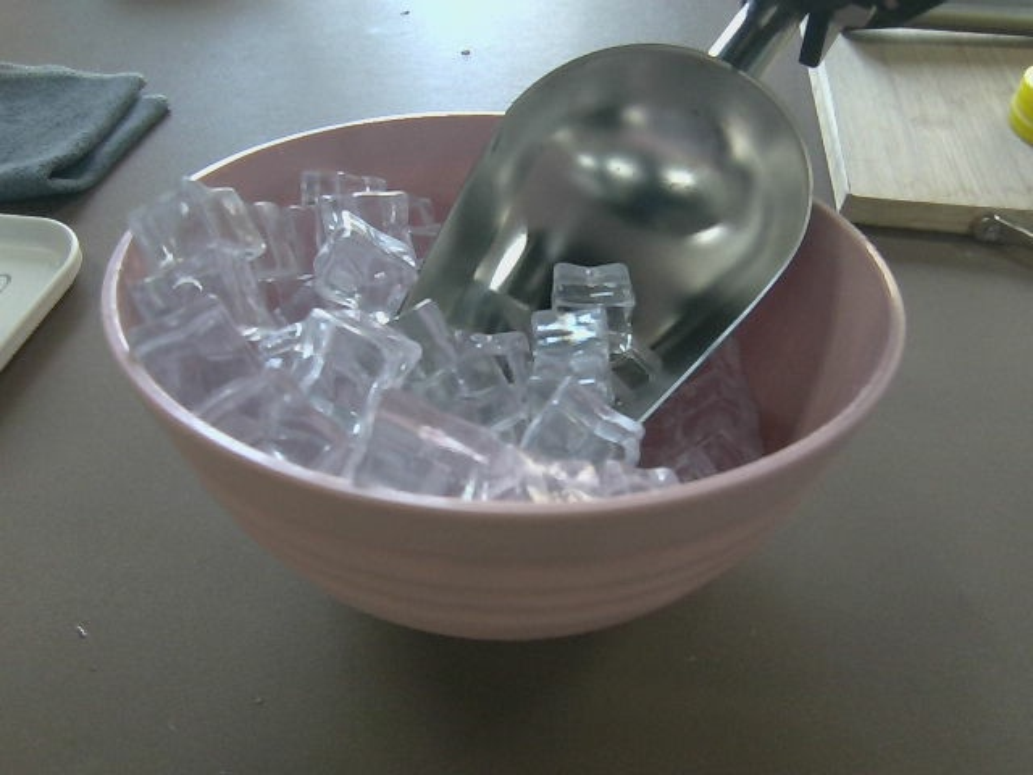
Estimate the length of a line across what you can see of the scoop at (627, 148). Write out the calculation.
Actual size ~ 9.3 cm
Edges: (520, 96), (803, 235)
Apparent size = sqrt((803 - 520)**2 + (235 - 96)**2) = 315 px
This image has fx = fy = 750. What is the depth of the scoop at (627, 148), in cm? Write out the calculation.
Depth = focal length * actual size / apparent size = 750 * 9.3 / 315 = 22.1 cm
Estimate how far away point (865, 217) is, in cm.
36.3
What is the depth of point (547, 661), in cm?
23.2
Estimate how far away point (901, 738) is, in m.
0.216
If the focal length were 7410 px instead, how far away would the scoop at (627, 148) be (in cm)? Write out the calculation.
Depth = focal length * actual size / apparent size = 7410 * 9.3 / 315 = 218.8 cm
